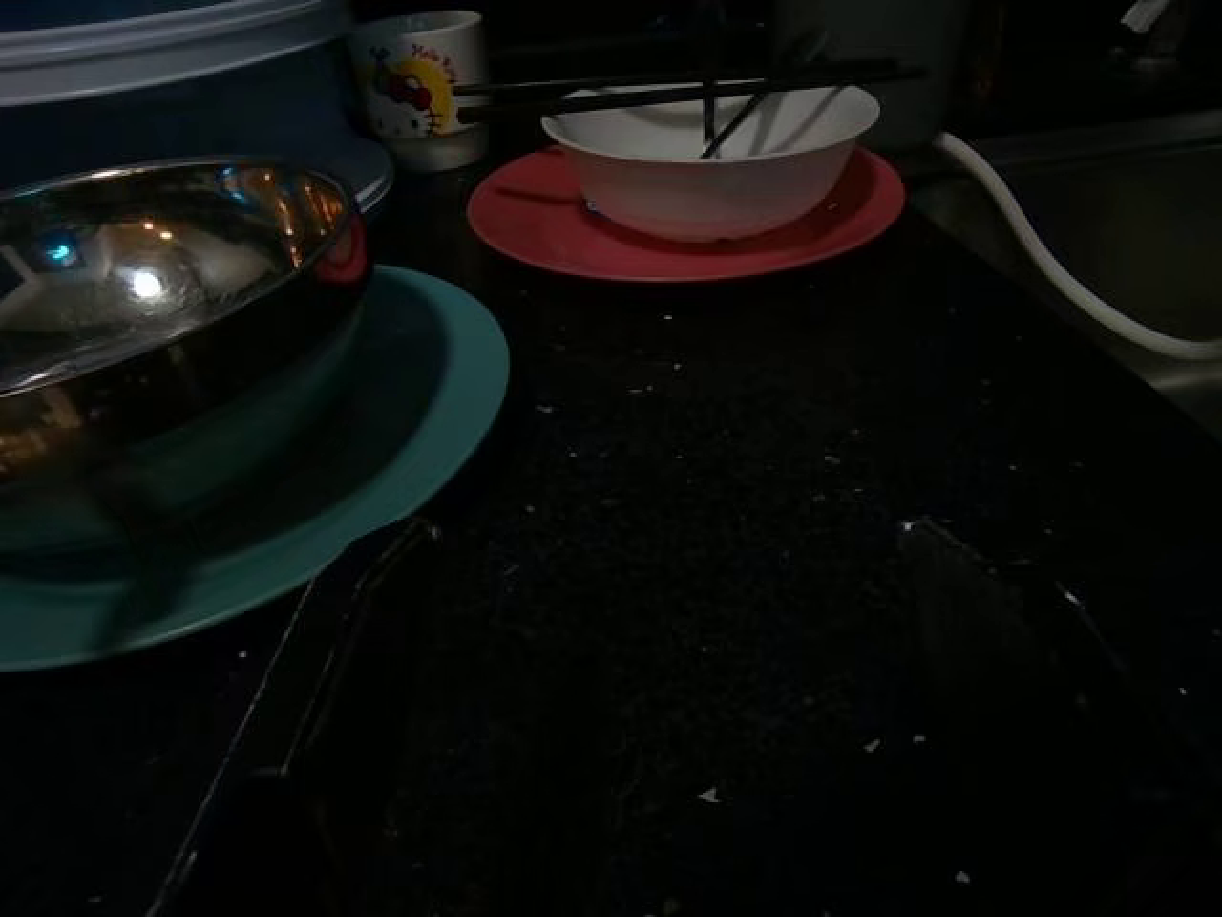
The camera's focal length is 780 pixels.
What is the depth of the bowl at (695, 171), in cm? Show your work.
Actual span ≈ 12.1 cm
Edge pixels: (581, 183), (849, 156)
Span in pixels = √((849 − 581)² + (183 − 156)²) = 269 px
Distance from the camera = focal length × actual span ÷ span in pixels = 780 × 12.1 ÷ 269 = 35.1 cm
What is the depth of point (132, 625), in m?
0.193
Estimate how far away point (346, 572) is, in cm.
8.5
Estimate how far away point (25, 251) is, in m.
0.266
